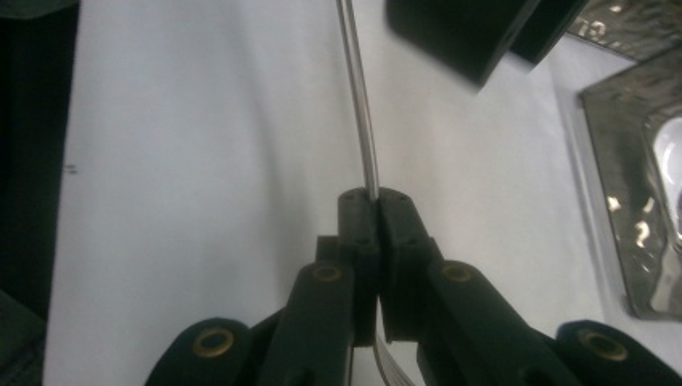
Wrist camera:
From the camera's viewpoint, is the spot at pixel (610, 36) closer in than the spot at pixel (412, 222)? Nope
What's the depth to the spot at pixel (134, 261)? 10.5 cm
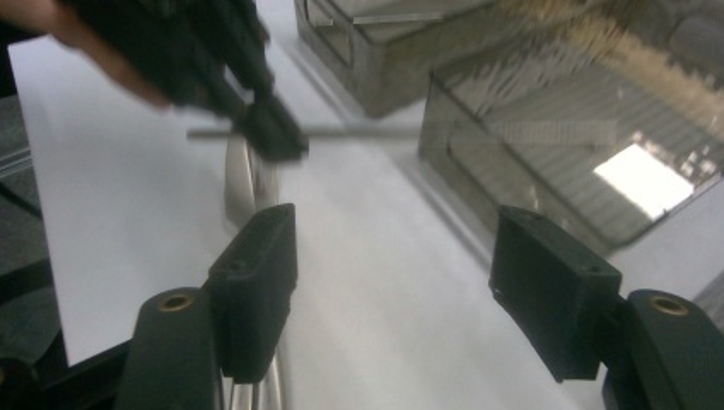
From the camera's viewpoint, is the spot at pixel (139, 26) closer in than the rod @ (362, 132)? Yep
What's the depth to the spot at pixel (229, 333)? 7.0 cm
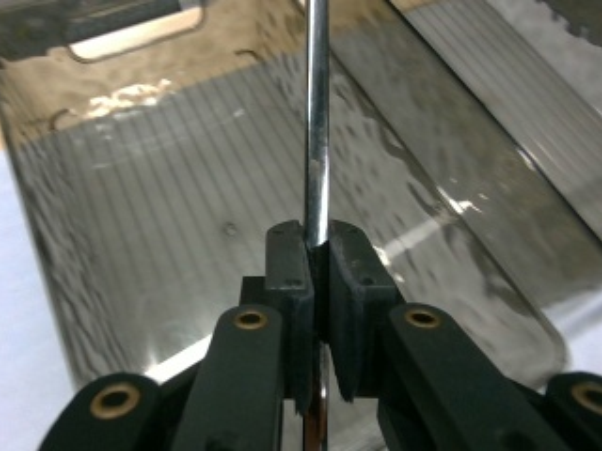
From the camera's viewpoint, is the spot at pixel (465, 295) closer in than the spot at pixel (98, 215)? Yep
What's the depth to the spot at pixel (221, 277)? 22.1 cm
